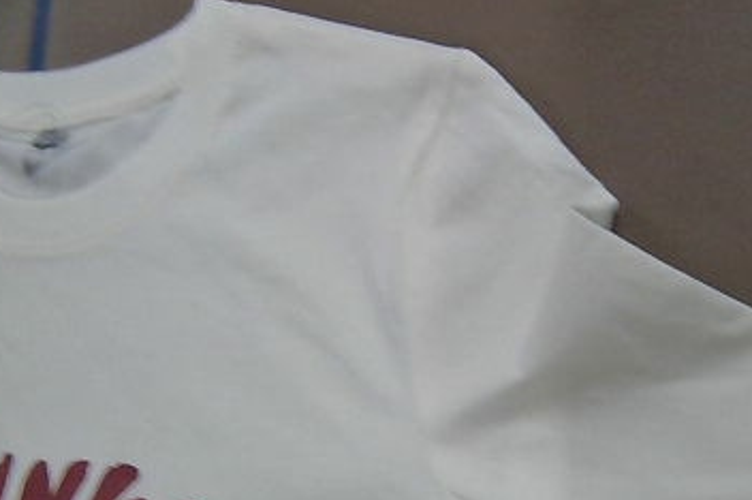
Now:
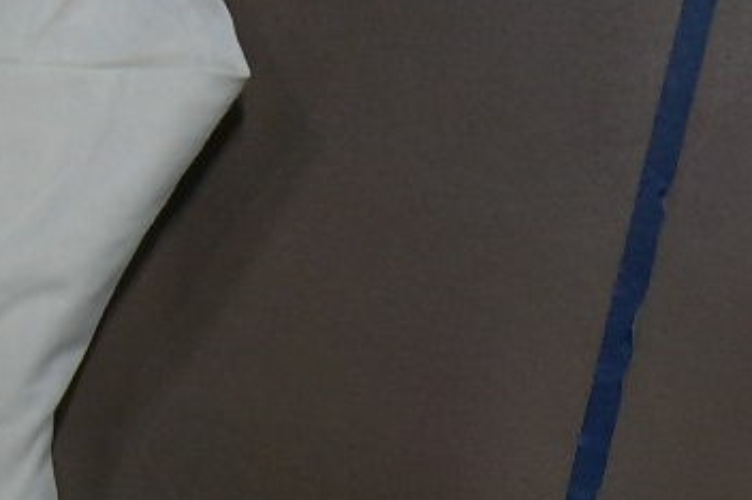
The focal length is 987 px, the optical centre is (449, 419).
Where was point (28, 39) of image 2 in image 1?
[397, 200]
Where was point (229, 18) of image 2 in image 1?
[555, 133]
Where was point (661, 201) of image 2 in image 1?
out of view
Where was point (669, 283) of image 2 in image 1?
out of view
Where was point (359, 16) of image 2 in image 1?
[669, 97]
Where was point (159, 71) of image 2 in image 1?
[504, 193]
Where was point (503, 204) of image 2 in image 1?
out of view
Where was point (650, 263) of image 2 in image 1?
out of view
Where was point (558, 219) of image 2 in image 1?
out of view
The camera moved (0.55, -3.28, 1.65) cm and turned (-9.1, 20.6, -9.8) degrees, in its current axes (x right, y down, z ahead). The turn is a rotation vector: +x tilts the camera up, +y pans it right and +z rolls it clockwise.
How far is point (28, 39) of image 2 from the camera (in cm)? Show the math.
In image 1: (397, 200)
Lens distortion: small
Corrected for the turn = (397, 200) rotated by (9.1, -20.6, 9.8) degrees = (66, -39)
Disparity in y = -39 − 39 = -78 px
Pixels from centre = -39 − 419 = -458 px
Depth = (focal length × move down − pixels from centre × move ahead) ÷ disparity = (987 × (-3.28) − (-458) × 1.65) ÷ (-78) = (-3237.36 − (-755.7)) ÷ (-78) = -2481.66 ÷ (-78) = 31.8 cm
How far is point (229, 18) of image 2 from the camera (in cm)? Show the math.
In image 1: (555, 133)
Lens distortion: small
Corrected for the turn = (555, 133) rotated by (9.1, -20.6, 9.8) degrees = (257, -62)
Disparity in y = -62 − 18 = -80 px
Pixels from centre = -62 − 419 = -481 px
Depth = (focal length × move down − pixels from centre × move ahead) ÷ disparity = (987 × (-3.28) − (-481) × 1.65) ÷ (-80) = (-3237.36 − (-793.65)) ÷ (-80) = -2443.71 ÷ (-80) = 30.5 cm
